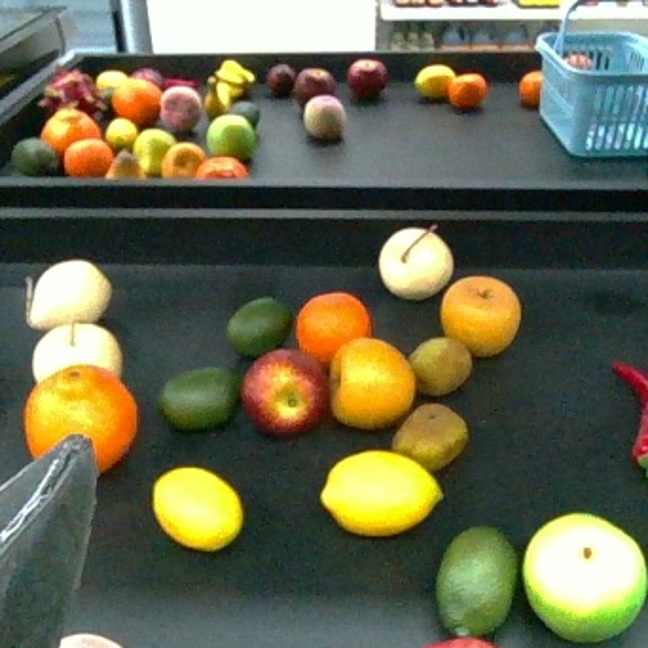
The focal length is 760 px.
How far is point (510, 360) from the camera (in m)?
0.825
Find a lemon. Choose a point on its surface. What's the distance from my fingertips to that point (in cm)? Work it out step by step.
Where the fingertips would meet: at (394, 464), depth ~ 10.0 cm
Lemon: at (379, 493), depth ~ 60.3 cm
Forward = object depth - fingertip depth = 60.3 - 10.0 = 50.3 cm
Right of the fingertips ~ 2.7 cm
Down from the fingertips ~ 13.6 cm
Total distance = sqrt(forward**2 + right**2 + down**2) = sqrt(50.3**2 + 2.7**2 + 13.6**2) = 52.2 cm
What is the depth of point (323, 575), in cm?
58.7
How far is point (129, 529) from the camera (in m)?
0.630
